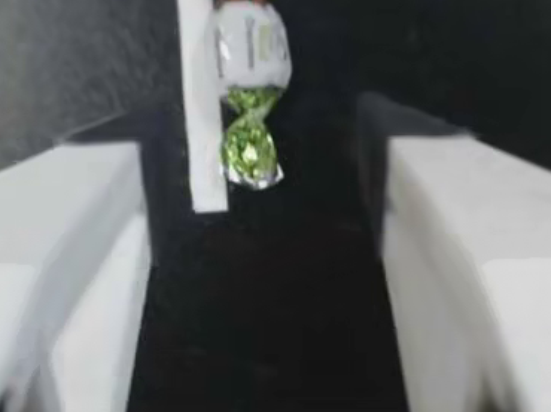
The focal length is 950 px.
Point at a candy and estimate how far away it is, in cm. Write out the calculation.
Position in the image: (249, 39)
Edges: (215, 58), (287, 51)
Size in pixels = √((287 - 215)² + (58 - 51)²) = 72 px
Physical size ≈ 1.8 cm
Distance from the camera = focal length · physical size / size in pixels = 950 · 1.8 / 72 = 23.8 cm
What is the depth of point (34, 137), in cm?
23.9
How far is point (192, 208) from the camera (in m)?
0.24
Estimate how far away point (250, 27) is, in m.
0.23
